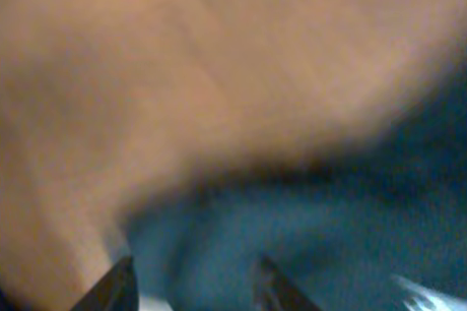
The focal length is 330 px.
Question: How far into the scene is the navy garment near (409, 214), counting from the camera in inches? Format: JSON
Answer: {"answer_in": 6}

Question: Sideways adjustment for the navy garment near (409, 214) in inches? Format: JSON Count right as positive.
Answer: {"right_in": 4}

